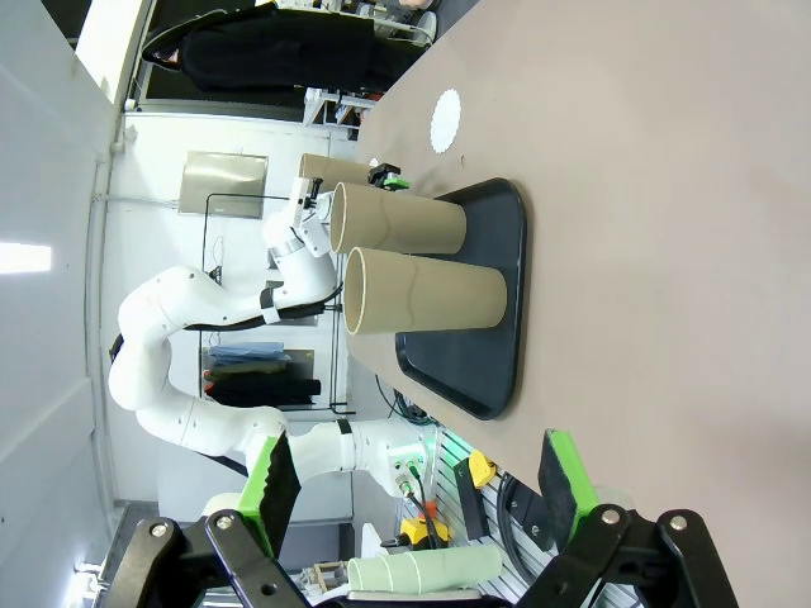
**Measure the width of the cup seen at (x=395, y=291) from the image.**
7.1 centimetres

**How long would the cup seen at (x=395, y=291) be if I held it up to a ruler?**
16.9 centimetres

